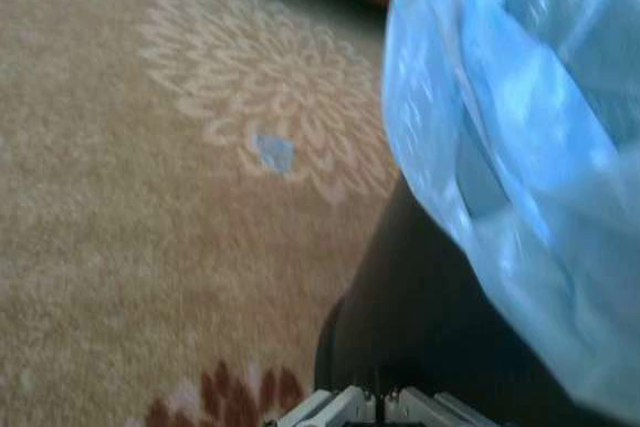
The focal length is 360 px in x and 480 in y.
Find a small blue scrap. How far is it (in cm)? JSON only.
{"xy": [276, 150], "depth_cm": 45.1}
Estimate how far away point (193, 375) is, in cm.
26.7
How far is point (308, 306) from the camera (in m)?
0.346
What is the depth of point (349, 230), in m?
0.429
